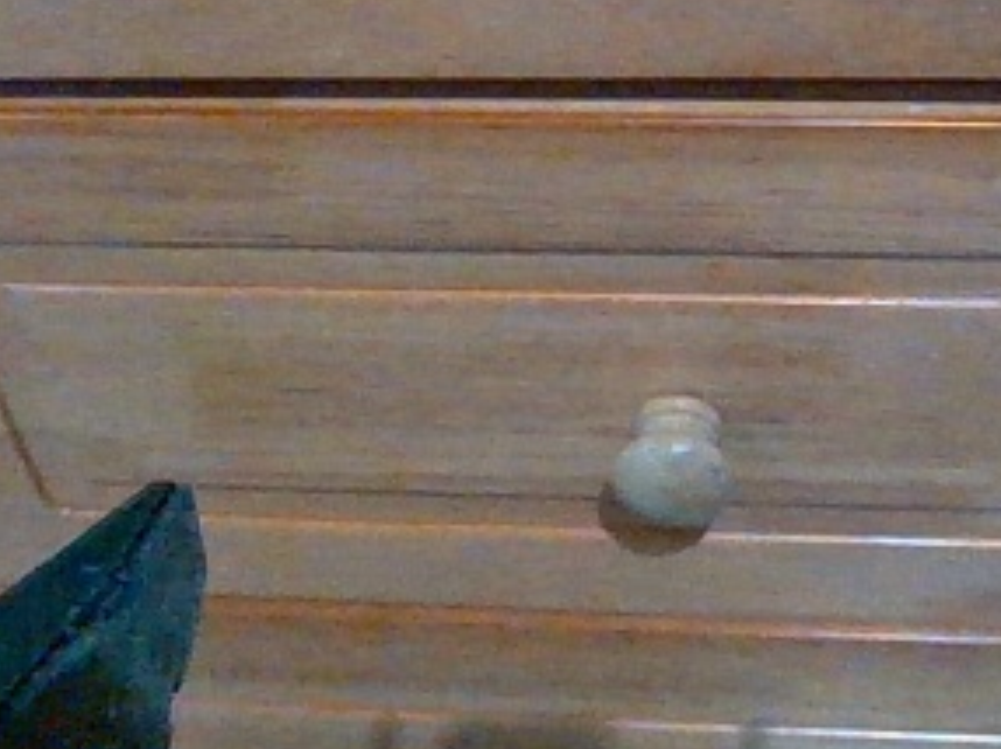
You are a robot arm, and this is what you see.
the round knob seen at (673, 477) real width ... 2.1 cm
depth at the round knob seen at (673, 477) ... 27.2 cm
